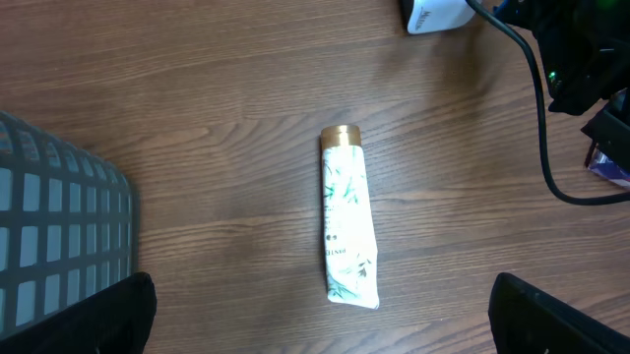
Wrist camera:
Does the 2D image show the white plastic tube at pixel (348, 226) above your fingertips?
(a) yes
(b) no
a

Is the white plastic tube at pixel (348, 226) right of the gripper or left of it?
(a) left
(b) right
b

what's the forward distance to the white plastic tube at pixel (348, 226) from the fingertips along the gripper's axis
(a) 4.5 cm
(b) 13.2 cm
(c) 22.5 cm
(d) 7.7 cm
c

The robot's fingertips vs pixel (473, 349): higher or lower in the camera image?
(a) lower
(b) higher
b

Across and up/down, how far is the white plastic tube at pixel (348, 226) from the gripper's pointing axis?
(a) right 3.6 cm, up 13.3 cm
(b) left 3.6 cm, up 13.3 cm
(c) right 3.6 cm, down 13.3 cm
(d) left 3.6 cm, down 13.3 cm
c

